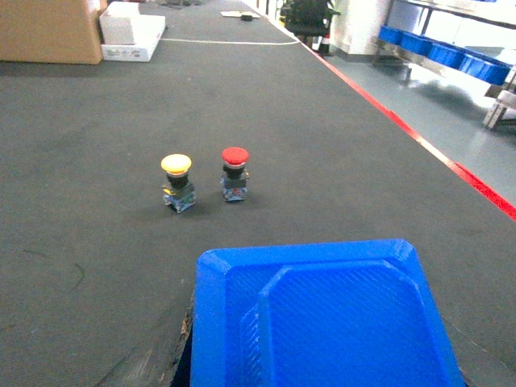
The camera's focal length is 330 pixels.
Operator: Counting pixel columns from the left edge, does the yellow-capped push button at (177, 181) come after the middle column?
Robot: no
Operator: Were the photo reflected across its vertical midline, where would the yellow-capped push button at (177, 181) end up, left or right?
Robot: right
